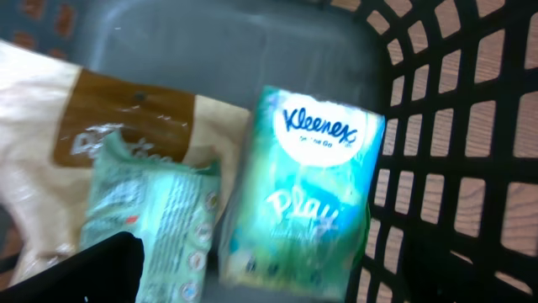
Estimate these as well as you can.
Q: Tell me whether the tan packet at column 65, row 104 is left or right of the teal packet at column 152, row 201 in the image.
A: left
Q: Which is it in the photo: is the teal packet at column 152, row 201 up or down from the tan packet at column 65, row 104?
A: down
